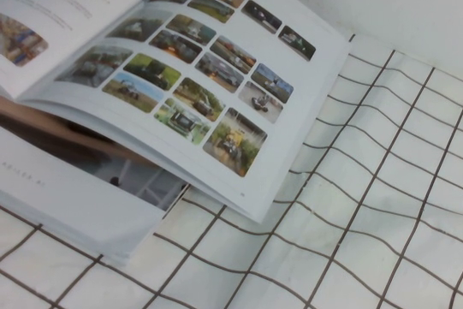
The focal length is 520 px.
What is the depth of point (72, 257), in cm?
34.0
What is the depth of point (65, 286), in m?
0.33
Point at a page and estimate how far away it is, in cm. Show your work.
Location: (216, 85)
Opposite edges: (114, 28), (309, 127)
Size in pixels = √((309 - 114)² + (127 - 28)²) = 219 px
Physical size ≈ 18.8 cm
Depth = focal length × physical size / size in pixels = 520 × 18.8 / 219 = 44.6 cm
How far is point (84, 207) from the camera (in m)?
0.36
